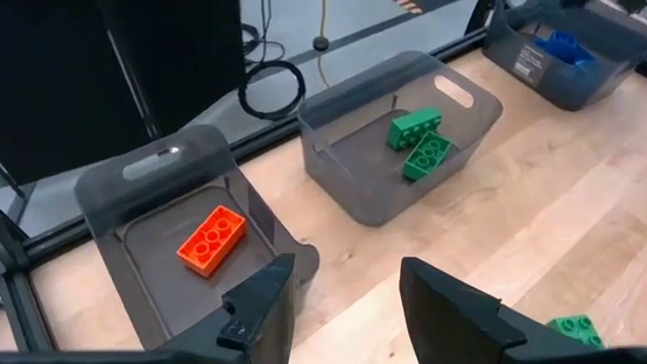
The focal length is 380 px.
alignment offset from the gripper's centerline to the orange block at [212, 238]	4.3 inches left, 3.6 inches down.
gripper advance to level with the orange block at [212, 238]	9.3 inches.
